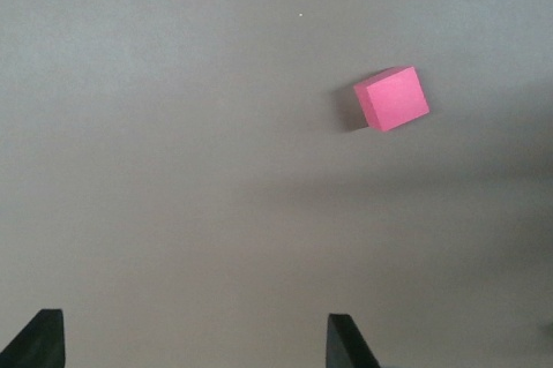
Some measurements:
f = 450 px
### Move the jaws to point at the red cube at [391, 97]: how far each way?
Right by 208 mm, up by 116 mm

### Depth reading at the red cube at [391, 97]?
Approximately 527 mm

